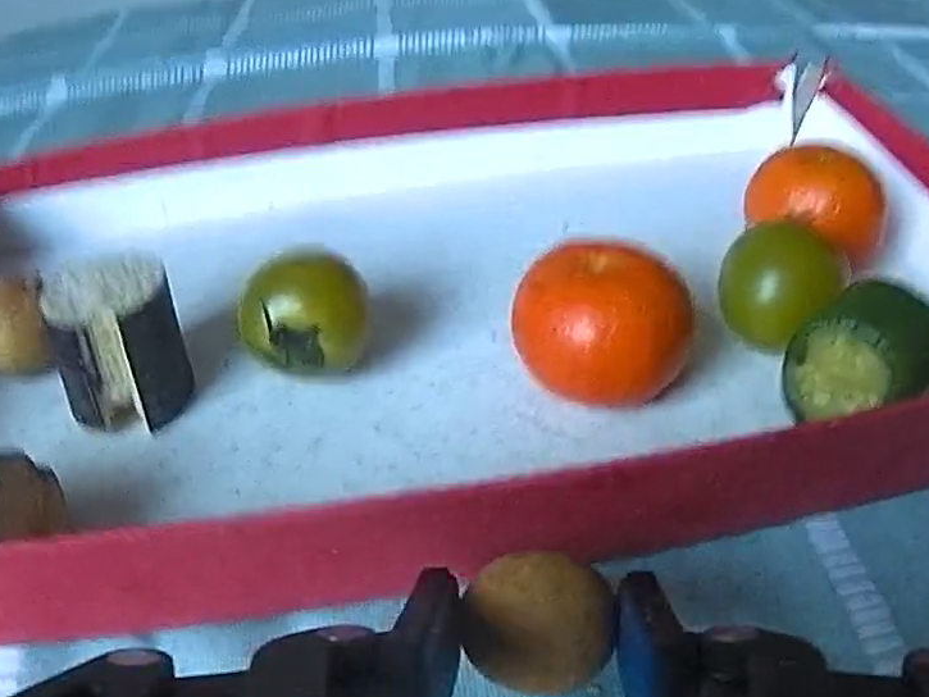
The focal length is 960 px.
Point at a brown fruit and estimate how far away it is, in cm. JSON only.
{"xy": [536, 622], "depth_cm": 13.6}
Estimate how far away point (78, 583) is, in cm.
16.3
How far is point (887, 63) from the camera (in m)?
0.463
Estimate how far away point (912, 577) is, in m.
0.191
